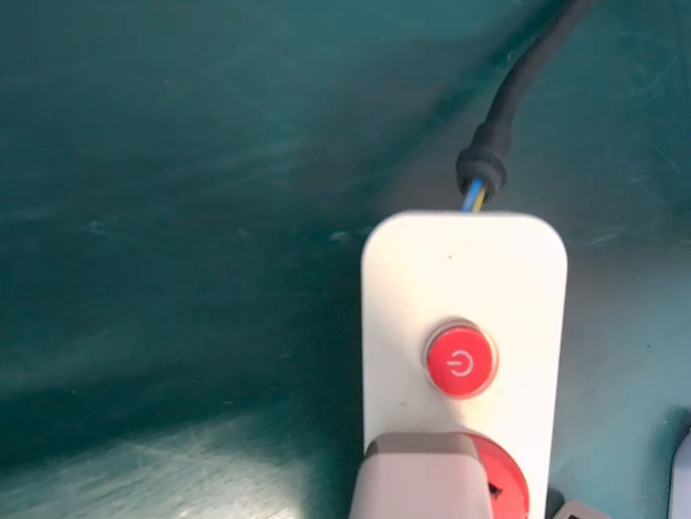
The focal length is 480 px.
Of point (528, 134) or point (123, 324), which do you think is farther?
point (528, 134)

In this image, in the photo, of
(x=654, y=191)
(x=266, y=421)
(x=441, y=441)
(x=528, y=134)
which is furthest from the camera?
(x=654, y=191)

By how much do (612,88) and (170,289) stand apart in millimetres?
167

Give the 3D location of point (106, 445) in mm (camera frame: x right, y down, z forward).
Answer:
(-48, 36, 101)

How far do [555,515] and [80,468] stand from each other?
0.619ft

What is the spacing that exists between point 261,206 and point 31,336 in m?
0.048

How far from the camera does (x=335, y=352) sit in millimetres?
126

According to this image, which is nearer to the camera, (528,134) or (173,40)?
(173,40)

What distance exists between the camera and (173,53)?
0.337ft

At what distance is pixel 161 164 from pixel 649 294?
21.4cm

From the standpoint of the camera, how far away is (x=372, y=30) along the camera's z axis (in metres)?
0.124

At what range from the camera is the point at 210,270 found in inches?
4.28

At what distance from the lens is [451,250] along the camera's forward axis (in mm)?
94

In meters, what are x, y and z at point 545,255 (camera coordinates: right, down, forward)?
(0.040, -0.001, 0.092)

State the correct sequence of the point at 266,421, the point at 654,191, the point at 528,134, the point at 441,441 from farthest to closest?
the point at 654,191, the point at 528,134, the point at 266,421, the point at 441,441

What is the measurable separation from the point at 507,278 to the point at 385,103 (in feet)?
0.186

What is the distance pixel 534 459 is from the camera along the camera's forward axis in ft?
0.311

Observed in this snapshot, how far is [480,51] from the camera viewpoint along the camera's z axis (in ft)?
0.465

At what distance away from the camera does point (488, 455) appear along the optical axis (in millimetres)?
94

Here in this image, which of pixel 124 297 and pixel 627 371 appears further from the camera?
pixel 627 371

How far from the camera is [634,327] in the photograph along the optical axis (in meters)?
0.209

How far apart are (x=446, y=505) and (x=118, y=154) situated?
84 millimetres

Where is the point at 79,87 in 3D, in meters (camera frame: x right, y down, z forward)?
(-0.045, -0.027, 0.096)
